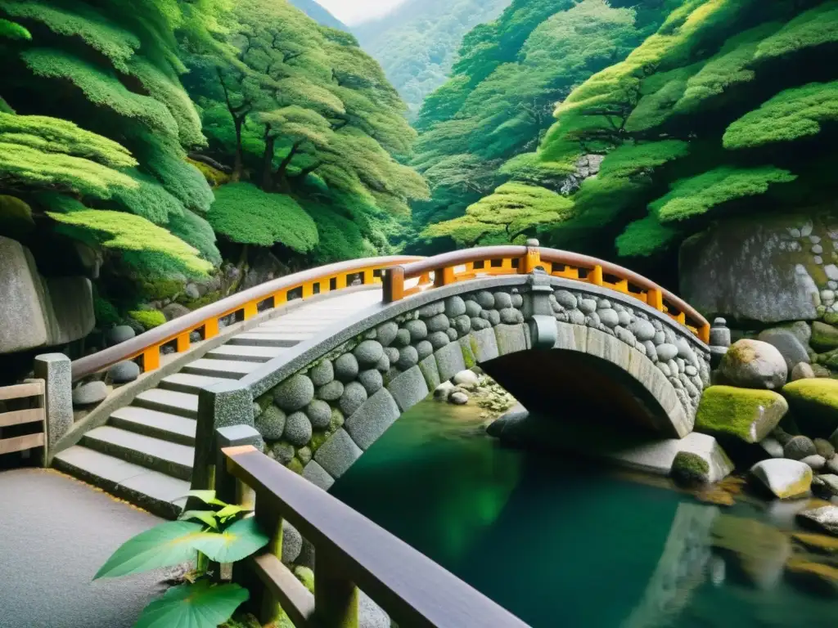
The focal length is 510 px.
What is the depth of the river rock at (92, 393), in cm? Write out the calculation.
Edge pixels: (72, 398), (107, 389)
Actual size ≈ 37.3 cm
Size in the image = √((107 - 72)² + (398 - 389)²) = 36 px
Distance = focal length × actual size / size in the image = 510 × 37.3 / 36 = 528.4 cm
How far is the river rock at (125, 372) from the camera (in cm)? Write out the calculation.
Edge pixels: (107, 377), (139, 367)
Actual size ≈ 36.8 cm
Size in the image = √((139 - 107)² + (377 - 367)²) = 34 px
Distance = focal length × actual size / size in the image = 510 × 36.8 / 34 = 552.0 cm
